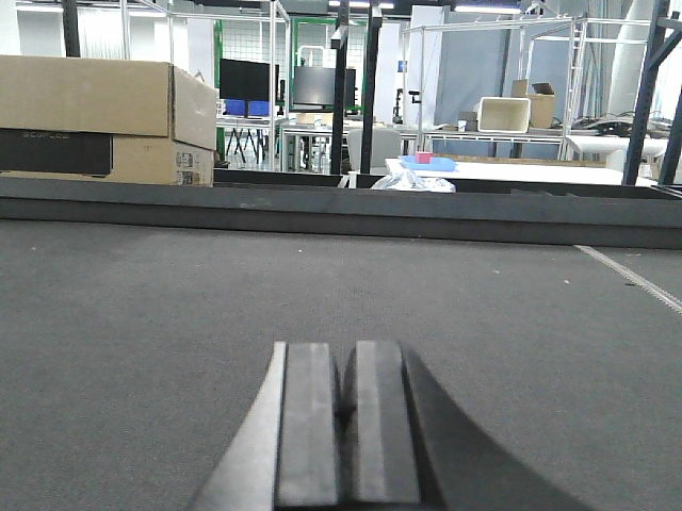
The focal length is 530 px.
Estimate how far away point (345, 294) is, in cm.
66.2
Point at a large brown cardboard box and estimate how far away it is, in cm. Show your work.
Location: (98, 119)
Edge pixels: (103, 178), (109, 60)
Size in the image = √((109 - 103)² + (178 - 60)²) = 118 px
Actual size ≈ 20.4 cm
Depth = focal length · actual size / size in the image = 530 · 20.4 / 118 = 91.6 cm
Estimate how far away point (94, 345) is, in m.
0.508
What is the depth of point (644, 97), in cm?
155.4
